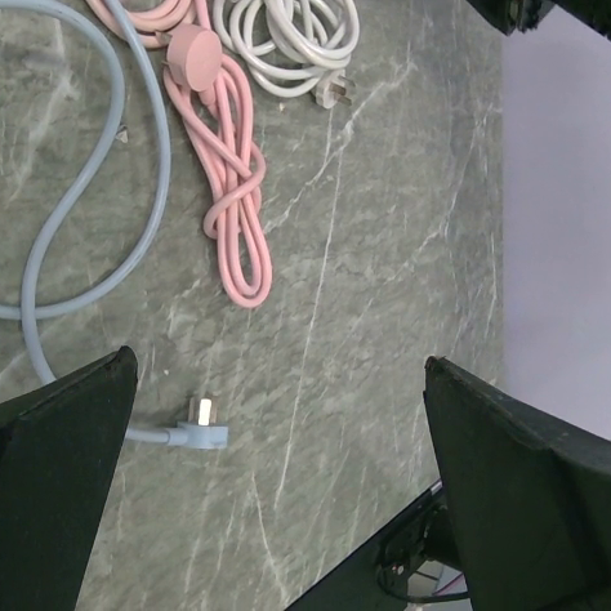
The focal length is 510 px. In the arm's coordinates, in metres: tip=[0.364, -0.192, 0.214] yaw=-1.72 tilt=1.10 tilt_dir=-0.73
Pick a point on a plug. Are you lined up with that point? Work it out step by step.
Plug: pixel (333, 88)
Where the gripper would land if lowered straight down: (38, 325)
Gap right in the image ≈ 0.234 m
Gap up in the image ≈ 0.193 m
Image right, in the arm's axes = (cos(yaw), sin(yaw)) = (cos(-1.72), sin(-1.72)) = (-0.149, -0.989)
Image up, in the arm's axes = (-sin(yaw), cos(yaw)) = (0.989, -0.149)
Move = gap right · image right + gap up · image up = 0.234 · (-0.149, -0.989) + 0.193 · (0.989, -0.149) = (0.156, -0.260) m
New position = tip + move = (0.364, -0.192) + (0.156, -0.260) = (0.520, -0.452) m
Length of the move = √(0.156² + (-0.260)²) = 0.303 m
Lined up (within 0.02 m)? 0.303 ≥ 0.02, so no
